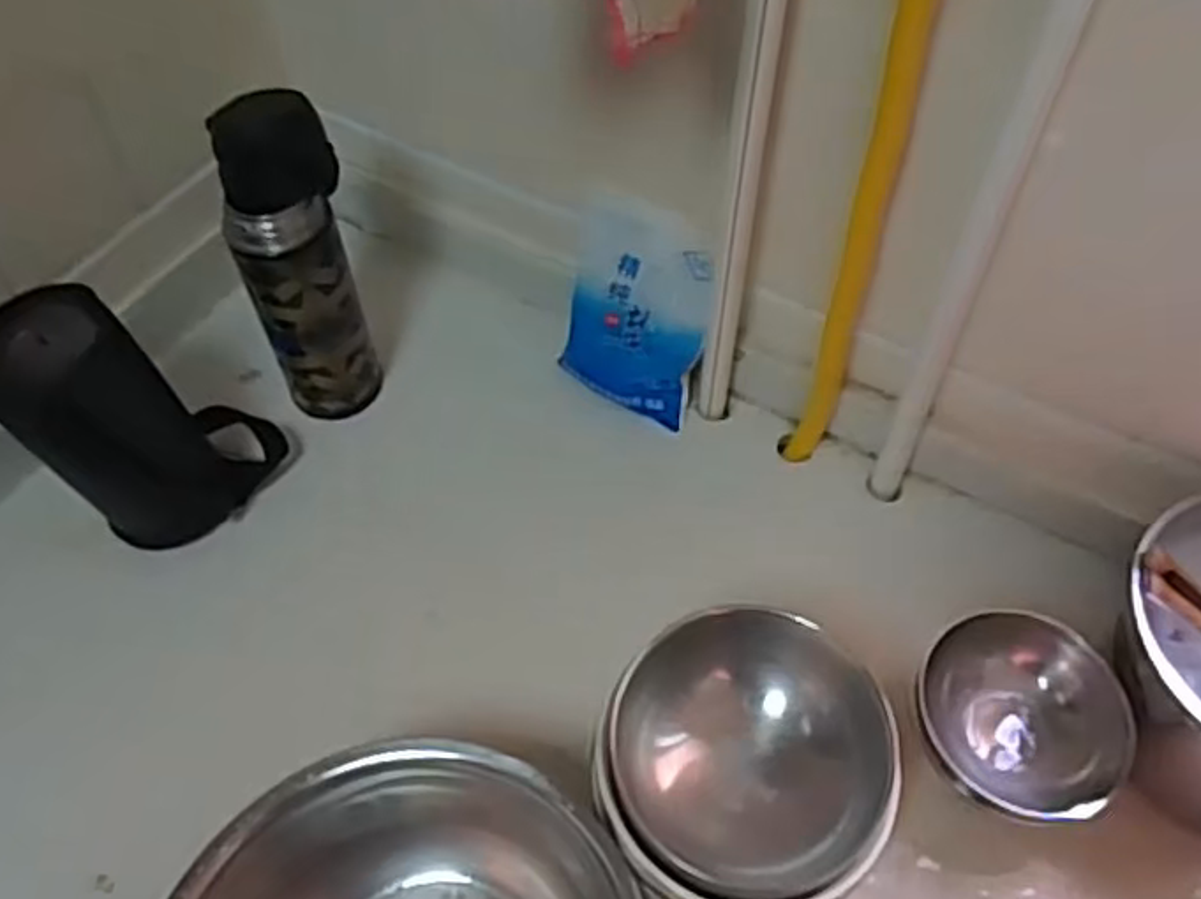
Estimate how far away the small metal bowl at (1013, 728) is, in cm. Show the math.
Endpoints: (918, 717), (1134, 717)
Physical size ≈ 12.5 cm
Size in the image = 1134 − 918 = 216 px
Focal length ≈ 1030 px
Depth = focal length × physical size ÷ size in the image = 1030 × 12.5 ÷ 216 = 59.6 cm
